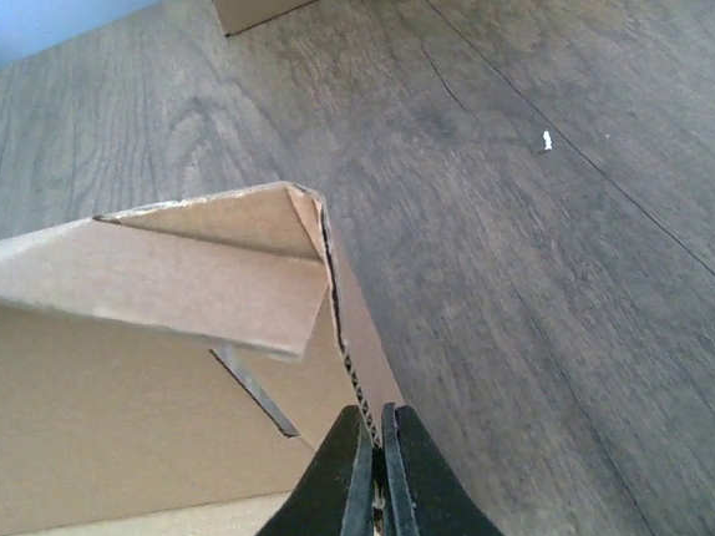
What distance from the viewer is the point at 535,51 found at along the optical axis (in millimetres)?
293

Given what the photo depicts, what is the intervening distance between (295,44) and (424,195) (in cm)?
19.7

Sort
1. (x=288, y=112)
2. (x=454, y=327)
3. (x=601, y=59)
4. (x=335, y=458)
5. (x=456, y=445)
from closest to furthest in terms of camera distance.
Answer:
1. (x=335, y=458)
2. (x=456, y=445)
3. (x=454, y=327)
4. (x=601, y=59)
5. (x=288, y=112)

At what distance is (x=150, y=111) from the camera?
1.207ft

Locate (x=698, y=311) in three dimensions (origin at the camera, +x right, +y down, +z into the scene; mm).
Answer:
(131, 16, 182)

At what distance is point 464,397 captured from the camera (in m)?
0.187

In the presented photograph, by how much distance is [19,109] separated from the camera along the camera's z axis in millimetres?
428

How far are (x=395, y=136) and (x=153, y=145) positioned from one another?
176mm

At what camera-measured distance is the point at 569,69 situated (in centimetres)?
27.6

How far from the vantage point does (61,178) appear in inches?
13.68

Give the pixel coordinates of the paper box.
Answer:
[197,284]

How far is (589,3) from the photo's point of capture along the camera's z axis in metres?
0.307

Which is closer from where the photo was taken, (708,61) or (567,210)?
(567,210)

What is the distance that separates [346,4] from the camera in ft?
1.265

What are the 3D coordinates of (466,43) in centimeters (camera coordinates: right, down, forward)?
(7.2, -14.9, 31.6)

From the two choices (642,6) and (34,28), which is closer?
(642,6)

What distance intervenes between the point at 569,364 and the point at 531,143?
0.123m

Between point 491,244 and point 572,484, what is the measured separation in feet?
0.341
